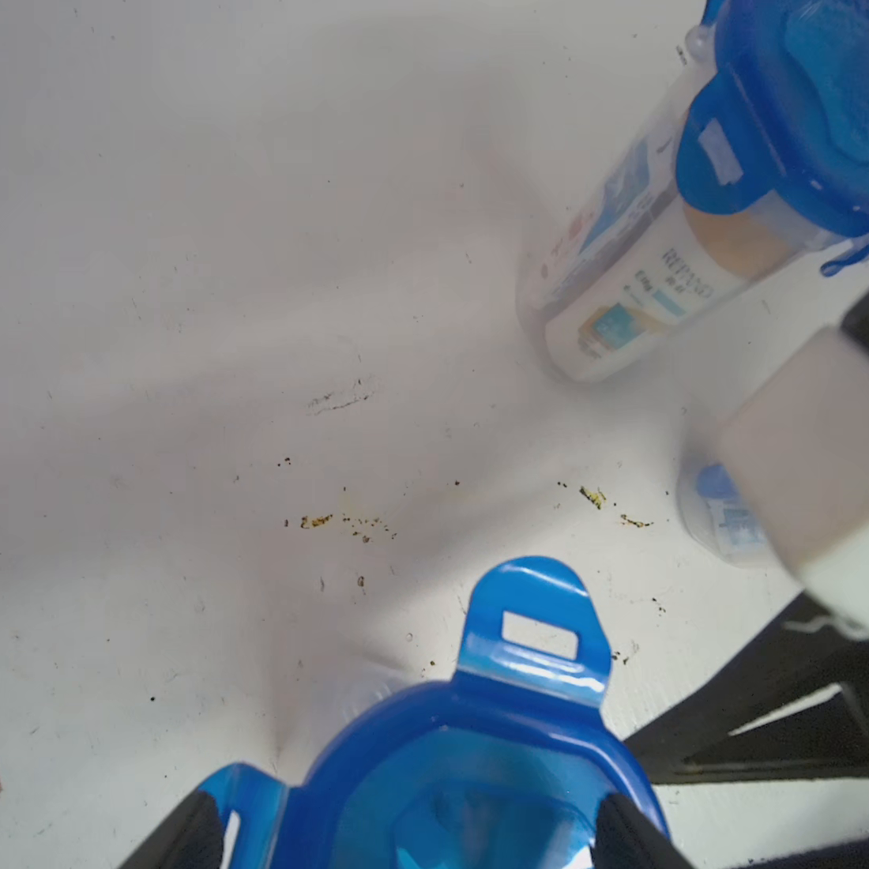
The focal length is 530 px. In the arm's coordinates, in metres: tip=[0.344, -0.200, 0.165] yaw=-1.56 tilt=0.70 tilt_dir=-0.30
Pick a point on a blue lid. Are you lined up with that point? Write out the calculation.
Blue lid: pixel (824, 114)
Spot straight below the gripper: (377, 797)
Gap right in the image ≈ 0.127 m
Gap up in the image ≈ 0.162 m
Image right, in the arm's axes = (cos(yaw), sin(yaw)) = (cos(-1.56), sin(-1.56)) = (0.011, -1.000)
Image up, in the arm's axes = (-sin(yaw), cos(yaw)) = (1.000, 0.011)
Move = gap right × image right + gap up × image up = 0.127 × (0.011, -1.000) + 0.162 × (1.000, 0.011) = (0.163, -0.125) m
Target = tip + move = (0.344, -0.200) + (0.163, -0.125) = (0.507, -0.325) m
Length of the move = √(0.163² + (-0.125)²) = 0.205 m
Lined up (within 0.02 m)? 0.205 ≥ 0.02, so no
